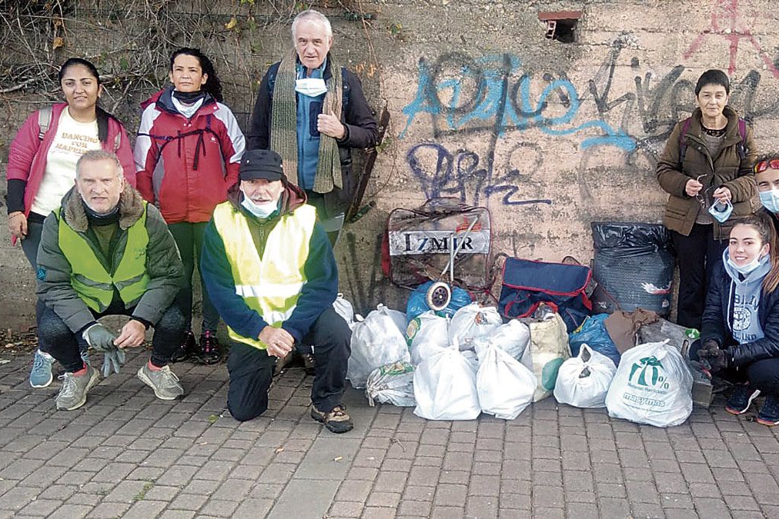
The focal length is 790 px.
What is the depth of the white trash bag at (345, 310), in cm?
519.5
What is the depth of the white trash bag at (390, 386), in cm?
452.7
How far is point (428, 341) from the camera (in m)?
4.910
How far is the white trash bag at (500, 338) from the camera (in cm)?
475.8
